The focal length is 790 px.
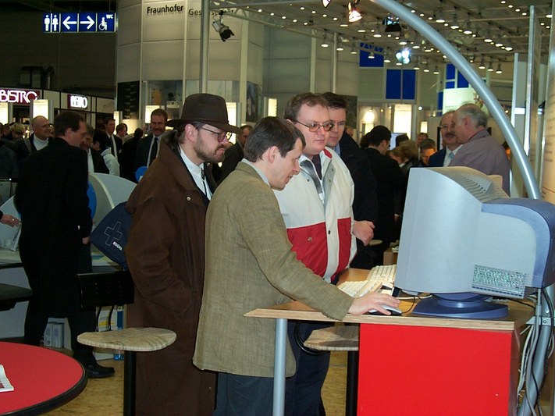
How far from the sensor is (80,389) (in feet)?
6.87

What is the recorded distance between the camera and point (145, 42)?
660 inches

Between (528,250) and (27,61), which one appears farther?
(27,61)

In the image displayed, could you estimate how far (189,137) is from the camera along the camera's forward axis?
333 cm

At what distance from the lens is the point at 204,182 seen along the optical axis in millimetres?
3430

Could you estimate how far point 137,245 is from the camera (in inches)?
123

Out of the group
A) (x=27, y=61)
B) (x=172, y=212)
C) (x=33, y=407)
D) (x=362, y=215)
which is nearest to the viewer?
(x=33, y=407)

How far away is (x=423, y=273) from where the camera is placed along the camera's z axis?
7.63 ft

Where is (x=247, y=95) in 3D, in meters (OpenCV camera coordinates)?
(-0.62, -2.35, 16.47)

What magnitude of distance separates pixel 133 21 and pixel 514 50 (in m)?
8.35

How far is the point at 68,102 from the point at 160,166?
66.4ft

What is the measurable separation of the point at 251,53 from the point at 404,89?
24.9 feet

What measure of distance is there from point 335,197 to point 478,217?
41.9 inches

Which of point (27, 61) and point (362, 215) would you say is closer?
point (362, 215)

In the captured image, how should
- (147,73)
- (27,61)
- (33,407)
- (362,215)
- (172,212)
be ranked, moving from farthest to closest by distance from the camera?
(27,61) → (147,73) → (362,215) → (172,212) → (33,407)

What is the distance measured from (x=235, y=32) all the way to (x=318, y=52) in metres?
3.45

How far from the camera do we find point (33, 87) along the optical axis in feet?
88.4

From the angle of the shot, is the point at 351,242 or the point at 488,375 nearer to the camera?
the point at 488,375

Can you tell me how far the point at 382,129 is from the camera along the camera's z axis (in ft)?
22.6

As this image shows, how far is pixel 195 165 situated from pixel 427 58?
16934 millimetres

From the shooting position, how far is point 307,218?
9.95 ft

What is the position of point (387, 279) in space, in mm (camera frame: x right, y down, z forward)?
(423, 273, 3027)

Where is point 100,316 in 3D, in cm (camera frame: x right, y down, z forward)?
(-120, 73, 531)
